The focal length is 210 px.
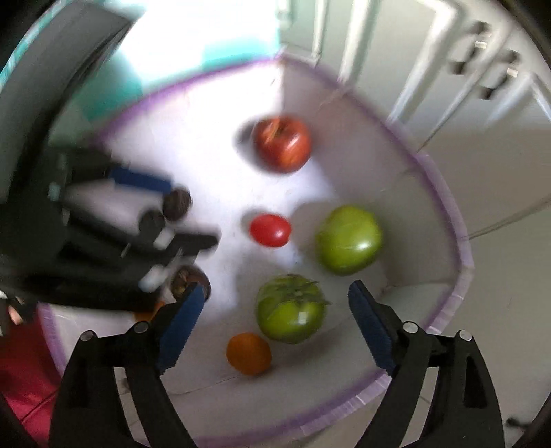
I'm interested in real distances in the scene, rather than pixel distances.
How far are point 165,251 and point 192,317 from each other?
0.037 m

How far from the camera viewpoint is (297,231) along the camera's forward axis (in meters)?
0.200

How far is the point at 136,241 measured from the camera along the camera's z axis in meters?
0.087

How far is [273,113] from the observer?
19.7 centimetres

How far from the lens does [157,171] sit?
195 mm

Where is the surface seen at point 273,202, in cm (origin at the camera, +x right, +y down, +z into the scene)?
(-0.4, -2.6, 20.8)

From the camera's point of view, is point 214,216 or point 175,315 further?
point 214,216

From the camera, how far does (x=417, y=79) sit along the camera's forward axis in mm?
216

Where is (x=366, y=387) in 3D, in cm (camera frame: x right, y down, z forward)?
(4.9, 8.8, 8.5)

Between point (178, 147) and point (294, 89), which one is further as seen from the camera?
point (178, 147)

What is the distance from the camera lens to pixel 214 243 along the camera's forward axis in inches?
5.18

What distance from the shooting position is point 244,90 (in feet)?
0.525

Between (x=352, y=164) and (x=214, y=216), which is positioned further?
(x=214, y=216)

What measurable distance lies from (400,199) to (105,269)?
163 mm

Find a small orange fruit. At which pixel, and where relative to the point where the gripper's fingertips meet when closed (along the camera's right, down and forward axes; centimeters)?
(249, 353), offset (-2.4, 6.5, 2.1)

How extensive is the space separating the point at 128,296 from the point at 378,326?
10.1 cm

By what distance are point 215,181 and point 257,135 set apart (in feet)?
0.233

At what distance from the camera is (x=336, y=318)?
17.7 cm
